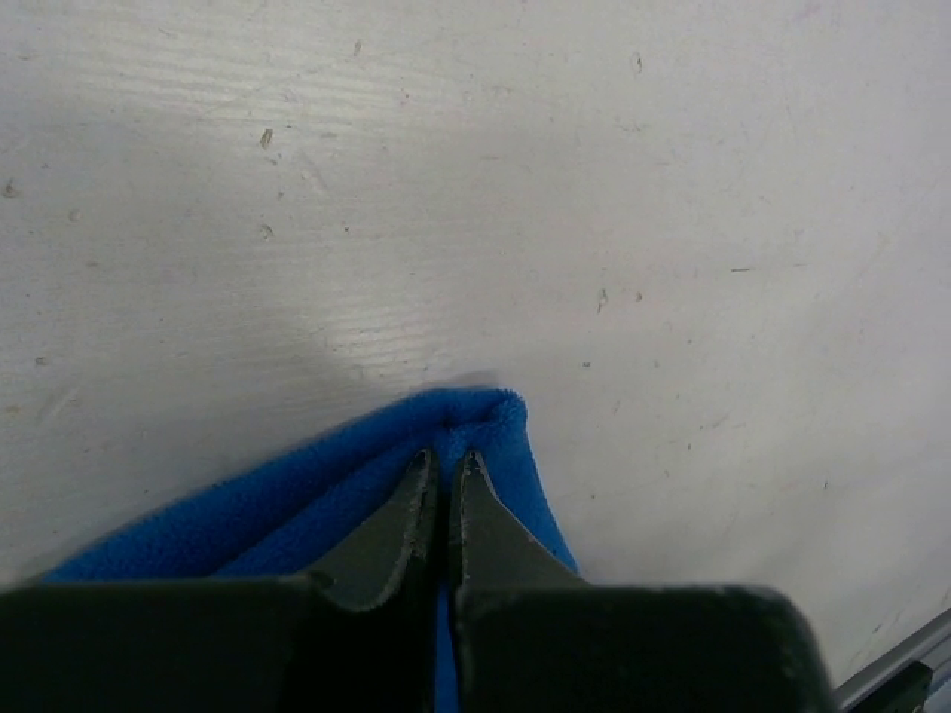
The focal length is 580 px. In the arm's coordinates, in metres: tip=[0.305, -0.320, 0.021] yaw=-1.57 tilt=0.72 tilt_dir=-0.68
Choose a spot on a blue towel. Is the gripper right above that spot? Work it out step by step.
Blue towel: at (269, 520)
Spot straight below the gripper: (442, 447)
Error right in the picture ≈ -0.045 m
Error up in the picture ≈ -0.009 m
Picture right, in the arm's axes = (cos(yaw), sin(yaw)) = (cos(-1.57), sin(-1.57)) = (0.001, -1.000)
Picture up, in the arm's axes = (-sin(yaw), cos(yaw)) = (1.000, 0.001)
Move = error right × picture right + error up × picture up = -0.045 × (0.001, -1.000) + (-0.009) × (1.000, 0.001) = (-0.009, 0.045) m
Target = tip + move = (0.305, -0.320) + (-0.009, 0.045) = (0.296, -0.275) m
Distance to move = √((-0.009)² + 0.045²) = 0.046 m
Lined up (within 0.02 m)? 0.046 ≥ 0.02, so no
